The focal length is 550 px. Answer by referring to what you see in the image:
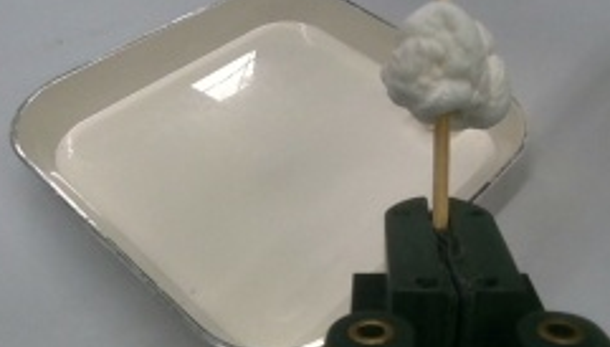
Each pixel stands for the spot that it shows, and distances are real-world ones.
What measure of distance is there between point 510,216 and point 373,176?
2.14 inches

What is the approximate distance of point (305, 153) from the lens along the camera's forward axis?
0.221m

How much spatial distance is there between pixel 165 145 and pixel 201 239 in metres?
0.048

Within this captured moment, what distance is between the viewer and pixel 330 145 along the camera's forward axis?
0.224m

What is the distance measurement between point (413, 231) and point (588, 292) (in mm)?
120

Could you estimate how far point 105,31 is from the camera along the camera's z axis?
27.7 cm

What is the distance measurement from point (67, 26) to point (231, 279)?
0.165 m

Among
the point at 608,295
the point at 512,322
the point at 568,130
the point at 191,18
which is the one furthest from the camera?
the point at 191,18

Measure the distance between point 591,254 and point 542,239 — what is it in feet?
0.059

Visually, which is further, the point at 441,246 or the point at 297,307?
the point at 297,307

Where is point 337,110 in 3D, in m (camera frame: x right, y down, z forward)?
(0.015, -0.027, 0.237)

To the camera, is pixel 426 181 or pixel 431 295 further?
pixel 426 181

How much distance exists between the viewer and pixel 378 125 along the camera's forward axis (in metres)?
0.230

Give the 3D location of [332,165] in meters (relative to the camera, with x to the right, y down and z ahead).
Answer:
(0.012, -0.003, 0.216)

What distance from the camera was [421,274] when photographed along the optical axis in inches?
3.16

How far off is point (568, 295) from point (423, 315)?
127 millimetres

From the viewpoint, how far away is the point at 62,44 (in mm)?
271

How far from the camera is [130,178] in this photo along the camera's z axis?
0.702ft

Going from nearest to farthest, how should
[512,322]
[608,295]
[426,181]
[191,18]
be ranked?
1. [512,322]
2. [608,295]
3. [426,181]
4. [191,18]

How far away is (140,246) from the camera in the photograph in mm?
193

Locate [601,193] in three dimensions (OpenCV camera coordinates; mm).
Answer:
(118, 8, 206)

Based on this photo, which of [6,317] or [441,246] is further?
[6,317]

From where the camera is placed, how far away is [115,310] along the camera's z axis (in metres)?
0.179
